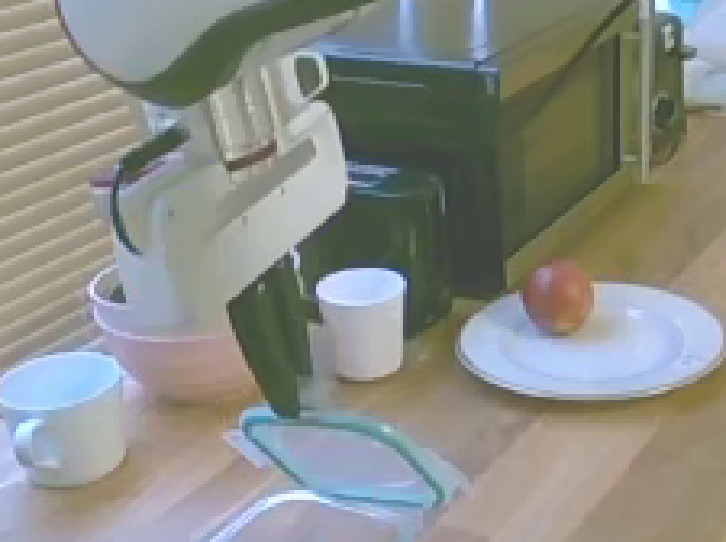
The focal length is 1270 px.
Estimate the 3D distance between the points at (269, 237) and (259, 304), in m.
0.04
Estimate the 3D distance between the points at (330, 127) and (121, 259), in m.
0.18
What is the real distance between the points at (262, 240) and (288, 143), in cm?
6.8
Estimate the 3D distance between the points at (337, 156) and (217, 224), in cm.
13.4
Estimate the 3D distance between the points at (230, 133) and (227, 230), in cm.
5.4
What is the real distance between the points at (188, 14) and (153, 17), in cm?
1.6
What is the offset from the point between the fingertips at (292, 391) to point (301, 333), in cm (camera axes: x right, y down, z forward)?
0.7, -3.6, -1.2
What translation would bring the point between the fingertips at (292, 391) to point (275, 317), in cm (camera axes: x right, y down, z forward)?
-0.6, -4.5, -3.8
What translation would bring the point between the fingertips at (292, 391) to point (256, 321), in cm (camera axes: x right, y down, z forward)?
-1.7, -4.3, -4.3
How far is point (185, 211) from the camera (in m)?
0.68
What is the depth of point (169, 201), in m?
0.66
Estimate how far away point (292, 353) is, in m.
0.78
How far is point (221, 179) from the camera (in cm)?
70.2
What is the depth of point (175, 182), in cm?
66.8
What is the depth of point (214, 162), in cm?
69.7
